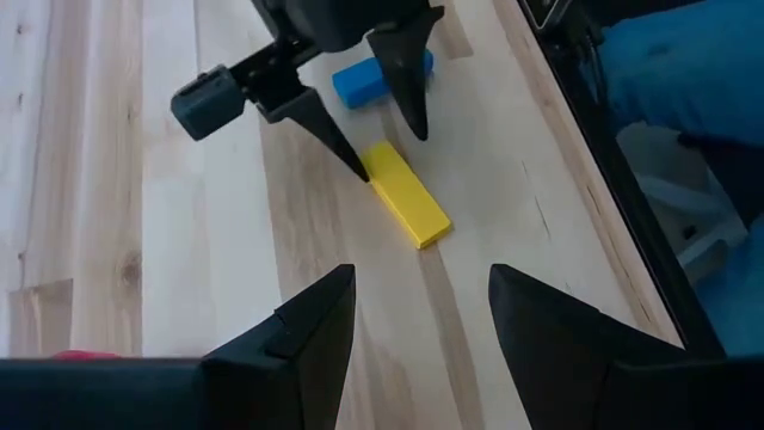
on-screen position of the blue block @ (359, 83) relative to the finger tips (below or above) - above
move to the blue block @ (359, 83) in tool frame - 3.0 centimetres left, then 5.2 centimetres up, then 20.1 centimetres forward
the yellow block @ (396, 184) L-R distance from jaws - 0.3 centimetres left
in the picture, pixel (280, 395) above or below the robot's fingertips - below
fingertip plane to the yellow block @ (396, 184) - 14.8 centimetres
